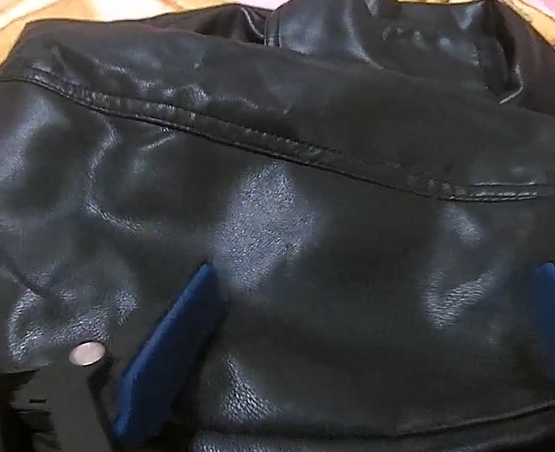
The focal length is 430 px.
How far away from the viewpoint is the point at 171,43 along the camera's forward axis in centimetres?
17.6

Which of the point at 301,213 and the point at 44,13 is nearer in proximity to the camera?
the point at 301,213

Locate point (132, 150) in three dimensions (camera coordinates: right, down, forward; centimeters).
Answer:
(-5.3, -2.5, 14.8)

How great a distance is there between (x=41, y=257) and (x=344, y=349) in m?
0.10

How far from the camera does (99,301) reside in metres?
0.12

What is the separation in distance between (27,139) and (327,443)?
14.3cm

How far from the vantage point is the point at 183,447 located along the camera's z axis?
104 mm

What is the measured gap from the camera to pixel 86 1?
0.882 ft

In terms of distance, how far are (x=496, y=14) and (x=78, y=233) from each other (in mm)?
286

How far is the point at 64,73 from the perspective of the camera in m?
0.16

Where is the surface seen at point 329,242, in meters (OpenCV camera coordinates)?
(0.017, 0.005, 0.140)

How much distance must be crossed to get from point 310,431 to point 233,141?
0.327ft

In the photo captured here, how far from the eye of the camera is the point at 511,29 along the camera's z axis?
22.7 cm

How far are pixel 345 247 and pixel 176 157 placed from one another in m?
0.07

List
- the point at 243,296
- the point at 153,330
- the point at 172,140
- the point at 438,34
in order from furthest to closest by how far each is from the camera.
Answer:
the point at 438,34 > the point at 172,140 > the point at 243,296 > the point at 153,330

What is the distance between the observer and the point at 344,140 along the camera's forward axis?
0.16m

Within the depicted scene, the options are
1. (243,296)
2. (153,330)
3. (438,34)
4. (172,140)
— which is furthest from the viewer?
(438,34)

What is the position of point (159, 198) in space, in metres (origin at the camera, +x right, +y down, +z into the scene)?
(-0.039, -0.008, 0.141)

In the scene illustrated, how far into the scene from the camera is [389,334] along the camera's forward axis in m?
0.12

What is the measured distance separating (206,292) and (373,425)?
5.7 cm

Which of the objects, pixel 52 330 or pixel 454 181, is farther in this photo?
pixel 454 181

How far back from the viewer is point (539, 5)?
313 mm

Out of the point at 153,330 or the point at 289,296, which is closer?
the point at 153,330
